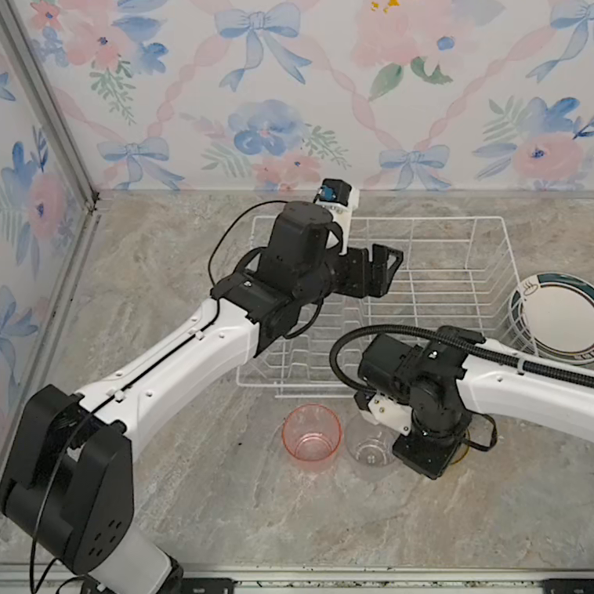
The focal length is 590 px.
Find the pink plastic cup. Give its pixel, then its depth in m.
(311, 432), 0.901 m
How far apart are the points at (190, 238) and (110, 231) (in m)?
0.165
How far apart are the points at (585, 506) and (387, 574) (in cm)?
30.3
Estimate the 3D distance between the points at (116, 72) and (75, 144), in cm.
19.8
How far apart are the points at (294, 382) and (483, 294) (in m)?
0.375
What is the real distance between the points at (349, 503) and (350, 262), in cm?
36.4
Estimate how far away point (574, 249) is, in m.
1.143
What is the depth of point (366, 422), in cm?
80.2
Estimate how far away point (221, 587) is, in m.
0.770
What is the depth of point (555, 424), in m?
0.538
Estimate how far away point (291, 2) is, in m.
0.955
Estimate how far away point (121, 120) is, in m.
1.120
